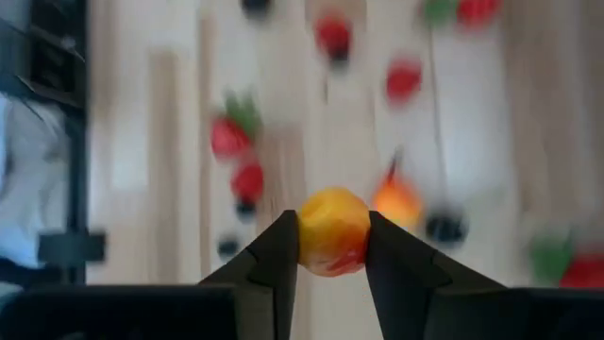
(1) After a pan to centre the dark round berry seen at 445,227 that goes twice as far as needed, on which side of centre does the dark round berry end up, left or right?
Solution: left
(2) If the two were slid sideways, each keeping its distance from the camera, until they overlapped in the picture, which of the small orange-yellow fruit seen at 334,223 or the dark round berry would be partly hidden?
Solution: the dark round berry
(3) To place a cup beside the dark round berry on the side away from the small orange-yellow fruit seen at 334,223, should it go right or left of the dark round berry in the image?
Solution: right
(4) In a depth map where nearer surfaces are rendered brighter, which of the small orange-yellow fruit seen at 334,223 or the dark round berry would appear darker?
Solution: the dark round berry
